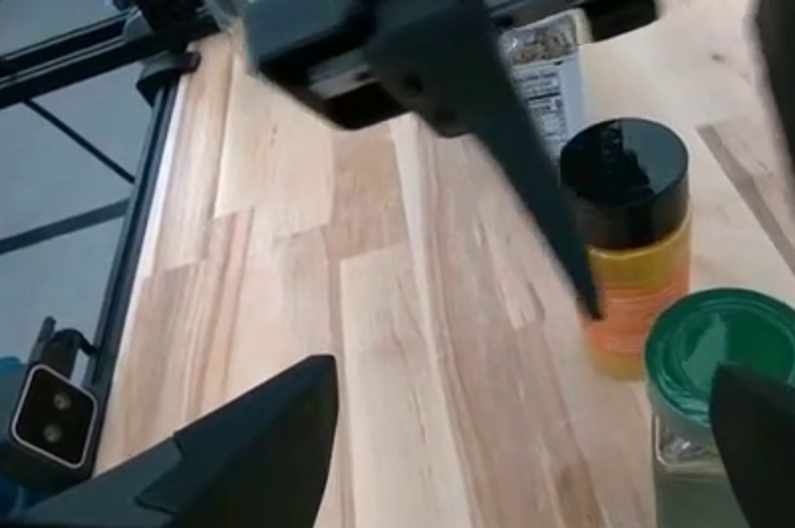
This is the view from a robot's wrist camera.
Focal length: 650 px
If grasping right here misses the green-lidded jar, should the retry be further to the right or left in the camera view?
right
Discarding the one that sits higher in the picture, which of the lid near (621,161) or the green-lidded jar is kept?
the green-lidded jar
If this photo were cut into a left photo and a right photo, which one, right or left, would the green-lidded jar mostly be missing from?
left
